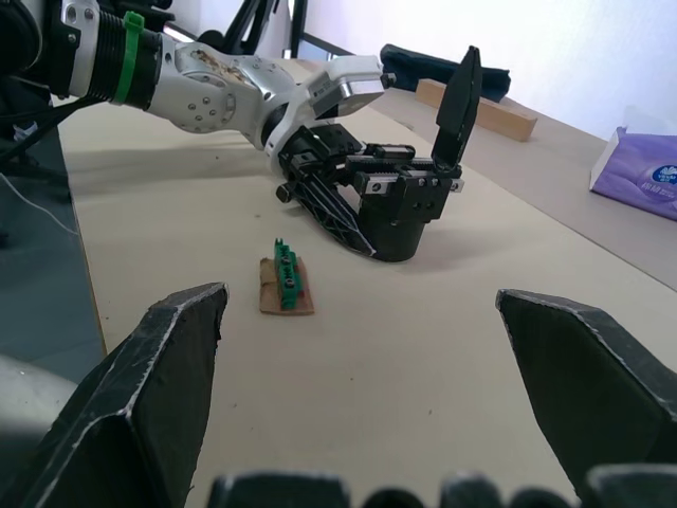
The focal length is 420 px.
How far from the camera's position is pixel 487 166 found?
1.604 feet

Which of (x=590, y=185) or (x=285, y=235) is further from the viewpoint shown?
(x=590, y=185)

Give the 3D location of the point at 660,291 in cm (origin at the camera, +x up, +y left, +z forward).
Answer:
(-2.8, -24.8, 32.2)

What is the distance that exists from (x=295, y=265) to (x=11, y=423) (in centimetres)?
26.7

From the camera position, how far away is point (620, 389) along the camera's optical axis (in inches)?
2.54

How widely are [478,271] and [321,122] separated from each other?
160 millimetres

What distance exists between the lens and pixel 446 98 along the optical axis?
255 mm

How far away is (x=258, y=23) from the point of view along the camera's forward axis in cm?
142.4

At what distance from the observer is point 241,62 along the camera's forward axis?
0.336m

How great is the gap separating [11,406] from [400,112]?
559 millimetres

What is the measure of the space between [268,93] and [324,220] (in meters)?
0.118

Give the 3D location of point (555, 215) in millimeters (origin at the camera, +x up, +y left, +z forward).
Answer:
(39, -211, 409)

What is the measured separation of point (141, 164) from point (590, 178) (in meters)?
0.501

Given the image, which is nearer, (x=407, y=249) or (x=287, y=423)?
(x=287, y=423)

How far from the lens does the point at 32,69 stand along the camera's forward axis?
262 millimetres

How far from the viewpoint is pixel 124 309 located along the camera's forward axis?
0.687ft

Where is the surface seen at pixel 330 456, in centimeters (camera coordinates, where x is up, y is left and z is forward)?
(-8.1, 0.5, 16.6)

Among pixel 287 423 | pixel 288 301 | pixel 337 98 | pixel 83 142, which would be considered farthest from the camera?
pixel 83 142

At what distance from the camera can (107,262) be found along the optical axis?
0.771 feet

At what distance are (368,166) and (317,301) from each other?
9.2cm

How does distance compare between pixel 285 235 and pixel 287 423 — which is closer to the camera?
pixel 287 423

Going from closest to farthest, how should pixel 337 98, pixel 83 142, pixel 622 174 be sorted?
1. pixel 337 98
2. pixel 83 142
3. pixel 622 174

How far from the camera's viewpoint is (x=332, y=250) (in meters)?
0.287
